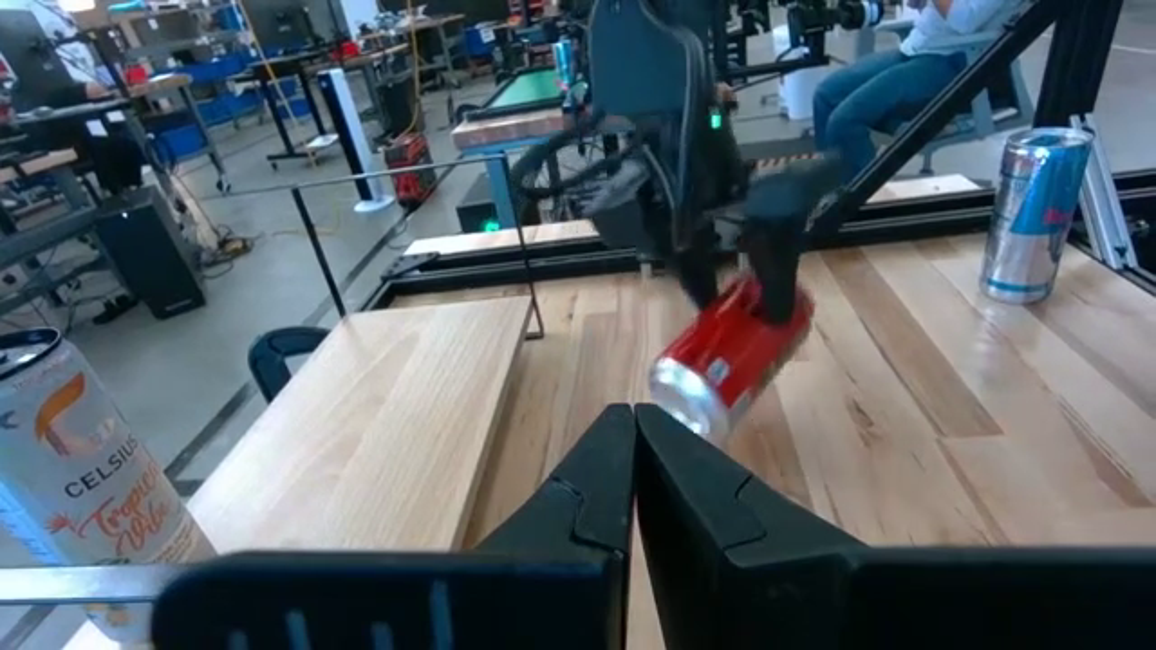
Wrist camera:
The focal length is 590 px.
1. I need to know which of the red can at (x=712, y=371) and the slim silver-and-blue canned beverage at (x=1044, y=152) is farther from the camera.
The slim silver-and-blue canned beverage.
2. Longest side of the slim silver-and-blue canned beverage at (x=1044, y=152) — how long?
5.5 inches.
